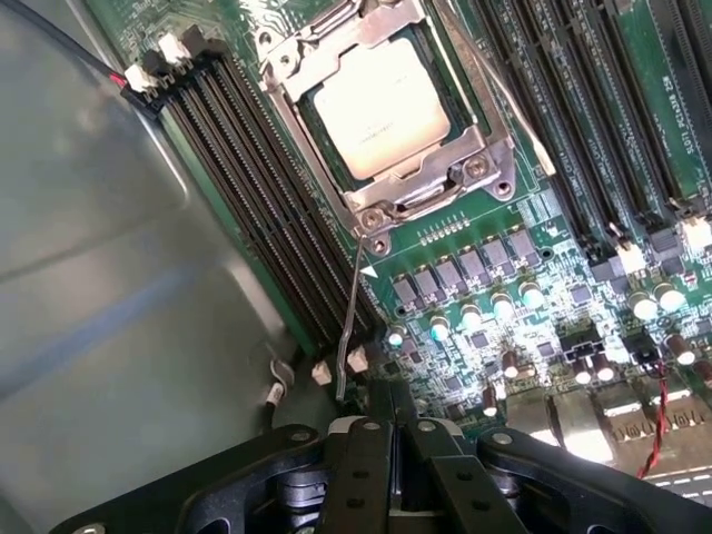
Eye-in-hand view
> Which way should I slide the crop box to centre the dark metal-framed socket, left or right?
right
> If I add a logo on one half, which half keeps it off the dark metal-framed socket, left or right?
left
